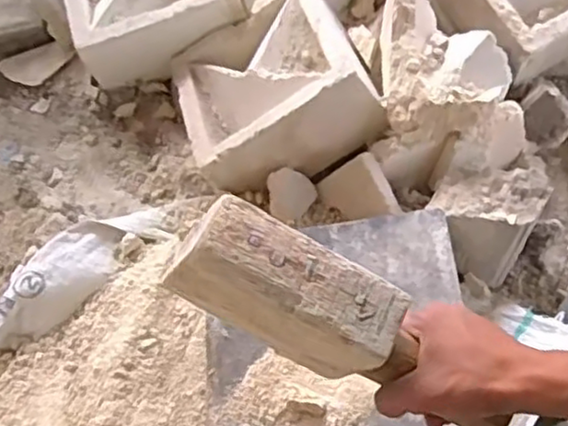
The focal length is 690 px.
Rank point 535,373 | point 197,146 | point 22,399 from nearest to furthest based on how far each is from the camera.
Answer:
point 535,373 → point 22,399 → point 197,146

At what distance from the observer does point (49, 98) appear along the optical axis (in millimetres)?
890

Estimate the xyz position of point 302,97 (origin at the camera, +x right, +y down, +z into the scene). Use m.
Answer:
(0.020, -0.117, 0.711)

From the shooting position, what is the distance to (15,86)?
35.69 inches

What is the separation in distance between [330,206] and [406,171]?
93 mm

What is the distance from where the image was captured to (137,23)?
2.703ft

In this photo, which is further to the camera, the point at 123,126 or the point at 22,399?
the point at 123,126

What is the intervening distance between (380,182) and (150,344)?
11.26 inches

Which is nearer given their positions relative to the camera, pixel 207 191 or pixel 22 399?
pixel 22 399

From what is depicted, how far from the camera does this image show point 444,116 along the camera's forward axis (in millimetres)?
702

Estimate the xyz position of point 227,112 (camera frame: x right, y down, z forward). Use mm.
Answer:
(-63, -115, 809)

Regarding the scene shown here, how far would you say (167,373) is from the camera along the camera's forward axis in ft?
2.147

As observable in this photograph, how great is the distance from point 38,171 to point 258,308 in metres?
0.495

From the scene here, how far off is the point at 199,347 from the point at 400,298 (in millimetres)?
298

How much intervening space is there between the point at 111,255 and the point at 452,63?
409 mm

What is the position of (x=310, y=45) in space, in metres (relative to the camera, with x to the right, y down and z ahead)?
(0.031, -0.186, 0.779)

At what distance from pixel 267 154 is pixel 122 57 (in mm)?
235

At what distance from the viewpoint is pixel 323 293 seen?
16.43 inches

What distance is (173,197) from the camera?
0.792 metres

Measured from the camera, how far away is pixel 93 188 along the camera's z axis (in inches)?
32.14

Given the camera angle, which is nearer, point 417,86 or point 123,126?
point 417,86

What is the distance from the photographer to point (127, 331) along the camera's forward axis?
26.35 inches

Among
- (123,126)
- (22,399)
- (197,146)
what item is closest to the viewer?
(22,399)
